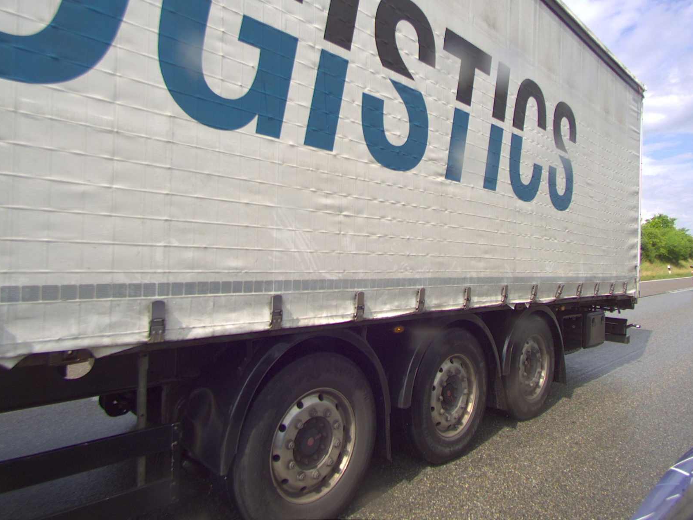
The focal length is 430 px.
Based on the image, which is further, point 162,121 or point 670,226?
point 670,226

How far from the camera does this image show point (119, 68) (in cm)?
155

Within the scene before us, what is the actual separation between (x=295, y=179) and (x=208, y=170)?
0.44 metres

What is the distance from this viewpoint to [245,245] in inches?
73.4

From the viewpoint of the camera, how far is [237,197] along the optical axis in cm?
193

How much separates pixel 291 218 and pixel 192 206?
487 millimetres

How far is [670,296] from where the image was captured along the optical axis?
16.9m

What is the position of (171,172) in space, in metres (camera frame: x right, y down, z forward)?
(-0.71, -0.34, 1.74)

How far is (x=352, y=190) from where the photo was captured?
2420mm

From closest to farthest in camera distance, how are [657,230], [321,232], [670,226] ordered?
[321,232]
[657,230]
[670,226]

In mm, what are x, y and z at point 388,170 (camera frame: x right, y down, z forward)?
(253, -519, 2603)

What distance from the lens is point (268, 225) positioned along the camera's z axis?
200cm

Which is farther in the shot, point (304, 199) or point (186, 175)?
point (304, 199)

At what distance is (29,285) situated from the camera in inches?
53.1

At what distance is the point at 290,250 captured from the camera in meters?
2.06

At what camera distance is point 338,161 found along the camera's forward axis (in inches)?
90.1

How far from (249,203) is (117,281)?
23.5 inches

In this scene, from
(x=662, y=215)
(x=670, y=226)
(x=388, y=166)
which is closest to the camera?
(x=388, y=166)

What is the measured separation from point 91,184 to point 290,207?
2.66ft

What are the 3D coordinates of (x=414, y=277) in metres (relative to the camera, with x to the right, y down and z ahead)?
(0.42, 0.11, 2.65)

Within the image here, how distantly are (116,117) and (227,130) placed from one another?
419mm

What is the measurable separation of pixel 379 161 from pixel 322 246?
0.66 metres
